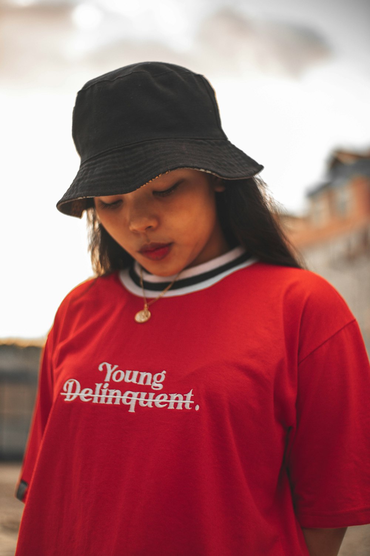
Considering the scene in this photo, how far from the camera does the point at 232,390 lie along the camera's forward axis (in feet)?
2.85

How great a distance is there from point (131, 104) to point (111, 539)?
90 centimetres

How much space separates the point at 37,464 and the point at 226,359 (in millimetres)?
521

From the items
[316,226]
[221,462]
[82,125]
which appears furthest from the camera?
[316,226]

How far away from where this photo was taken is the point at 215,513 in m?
0.83

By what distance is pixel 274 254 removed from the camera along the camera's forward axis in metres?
1.11

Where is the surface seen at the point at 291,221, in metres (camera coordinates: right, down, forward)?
(0.38, -0.20, 1.54)

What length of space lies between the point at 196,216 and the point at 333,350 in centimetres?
42

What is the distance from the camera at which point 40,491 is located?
1.01 m

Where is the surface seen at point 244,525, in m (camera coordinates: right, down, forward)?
(0.11, 0.47, 0.83)

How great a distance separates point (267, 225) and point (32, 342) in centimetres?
391

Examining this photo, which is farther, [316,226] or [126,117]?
[316,226]

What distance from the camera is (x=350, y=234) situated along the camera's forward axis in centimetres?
418

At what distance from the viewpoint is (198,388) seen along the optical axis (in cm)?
88

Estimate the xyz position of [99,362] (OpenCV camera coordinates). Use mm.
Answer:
(-198, 195, 1010)

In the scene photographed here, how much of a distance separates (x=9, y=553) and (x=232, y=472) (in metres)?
1.23

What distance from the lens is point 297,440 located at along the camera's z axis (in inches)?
37.0

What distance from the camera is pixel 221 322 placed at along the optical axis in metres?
0.98

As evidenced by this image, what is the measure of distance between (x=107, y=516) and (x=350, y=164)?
676cm

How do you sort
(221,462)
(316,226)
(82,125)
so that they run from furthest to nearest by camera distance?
1. (316,226)
2. (82,125)
3. (221,462)

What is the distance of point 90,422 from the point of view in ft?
3.12

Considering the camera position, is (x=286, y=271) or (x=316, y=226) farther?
(x=316, y=226)
